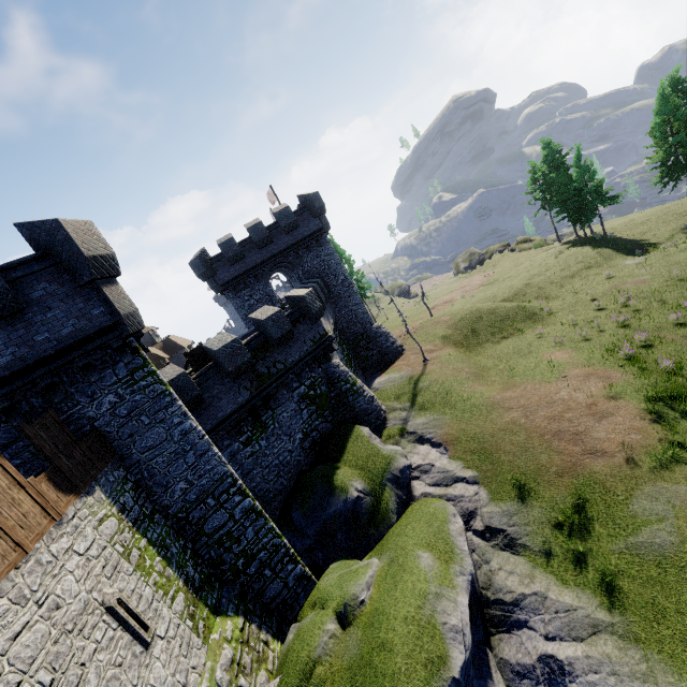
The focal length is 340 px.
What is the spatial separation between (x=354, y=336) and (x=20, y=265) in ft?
78.6

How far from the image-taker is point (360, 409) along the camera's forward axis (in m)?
21.9

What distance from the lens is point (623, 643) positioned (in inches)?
346

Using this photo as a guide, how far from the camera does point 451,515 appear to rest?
46.9 ft

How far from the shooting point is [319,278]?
94.5 ft

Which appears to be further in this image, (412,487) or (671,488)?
(412,487)

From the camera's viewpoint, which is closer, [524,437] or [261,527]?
[261,527]

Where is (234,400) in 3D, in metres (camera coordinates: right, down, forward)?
(-5.61, 2.96, 17.69)

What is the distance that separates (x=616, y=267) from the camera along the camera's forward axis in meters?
30.0

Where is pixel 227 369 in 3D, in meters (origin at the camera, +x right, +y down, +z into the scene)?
(-5.79, 1.31, 17.08)

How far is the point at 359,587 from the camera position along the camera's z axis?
11.7m

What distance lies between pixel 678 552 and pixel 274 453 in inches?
642

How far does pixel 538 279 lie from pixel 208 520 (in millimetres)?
36062

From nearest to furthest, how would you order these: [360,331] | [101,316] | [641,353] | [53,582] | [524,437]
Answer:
1. [53,582]
2. [101,316]
3. [524,437]
4. [641,353]
5. [360,331]

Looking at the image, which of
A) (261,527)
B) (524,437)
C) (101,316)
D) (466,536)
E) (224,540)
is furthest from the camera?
(524,437)

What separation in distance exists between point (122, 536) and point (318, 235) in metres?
24.6

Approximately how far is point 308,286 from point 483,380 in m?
13.2

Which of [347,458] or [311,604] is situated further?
[347,458]

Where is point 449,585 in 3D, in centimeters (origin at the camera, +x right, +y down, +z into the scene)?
(335, 768, 1090)

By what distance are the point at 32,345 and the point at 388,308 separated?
2466 inches

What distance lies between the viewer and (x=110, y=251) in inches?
430

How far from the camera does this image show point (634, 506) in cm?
1103

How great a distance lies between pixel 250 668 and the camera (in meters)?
10.2
